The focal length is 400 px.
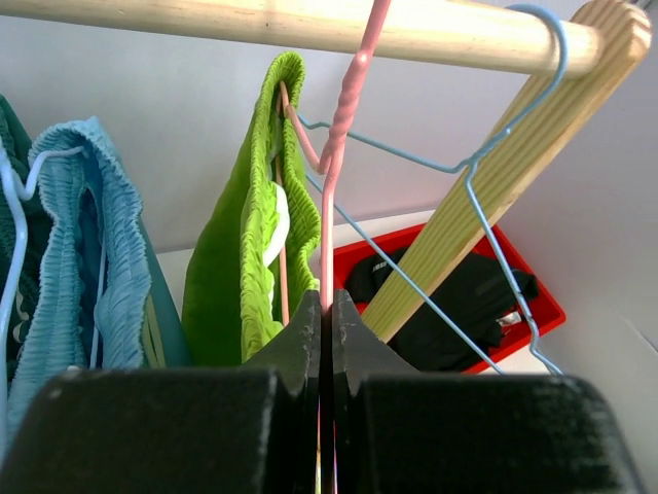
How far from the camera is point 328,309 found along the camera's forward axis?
4.82 inches

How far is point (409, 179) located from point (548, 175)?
28.5cm

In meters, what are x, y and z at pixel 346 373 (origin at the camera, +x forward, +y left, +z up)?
(0.075, -0.003, -0.023)

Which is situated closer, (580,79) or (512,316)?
(580,79)

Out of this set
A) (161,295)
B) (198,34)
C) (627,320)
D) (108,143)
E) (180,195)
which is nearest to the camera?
(198,34)

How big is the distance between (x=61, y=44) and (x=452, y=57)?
375 mm

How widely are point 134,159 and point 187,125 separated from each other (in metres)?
0.084

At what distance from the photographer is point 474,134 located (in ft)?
2.542

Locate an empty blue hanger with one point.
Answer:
(494,144)

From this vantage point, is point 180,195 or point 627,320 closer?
point 180,195

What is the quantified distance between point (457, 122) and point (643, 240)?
0.380 metres

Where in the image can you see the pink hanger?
(344, 113)

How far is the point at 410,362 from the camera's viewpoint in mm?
660

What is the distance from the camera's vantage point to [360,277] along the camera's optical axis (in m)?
0.766

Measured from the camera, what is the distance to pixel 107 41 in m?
0.389

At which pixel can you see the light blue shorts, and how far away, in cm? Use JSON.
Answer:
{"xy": [102, 206], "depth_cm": 30.6}

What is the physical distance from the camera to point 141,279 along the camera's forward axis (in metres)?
0.270

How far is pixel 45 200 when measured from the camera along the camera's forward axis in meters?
0.256

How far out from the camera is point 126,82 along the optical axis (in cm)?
43.0

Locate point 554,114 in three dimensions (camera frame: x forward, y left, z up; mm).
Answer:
(254, -141, 85)
